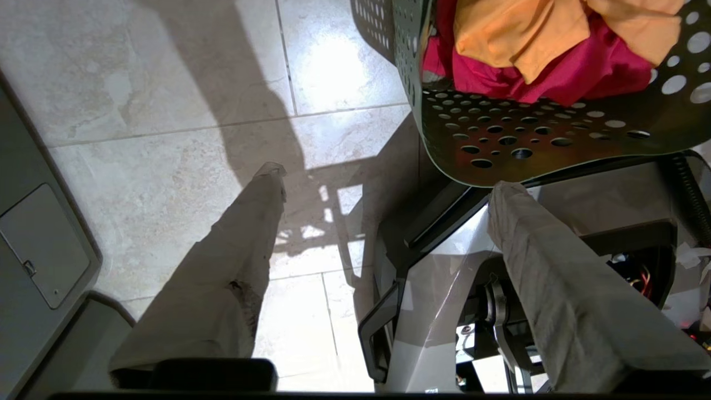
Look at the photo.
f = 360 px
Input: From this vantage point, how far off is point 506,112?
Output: 17.6 inches
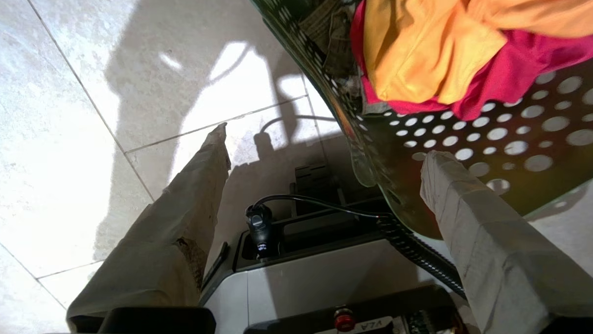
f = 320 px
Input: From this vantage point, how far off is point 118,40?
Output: 19.9 inches
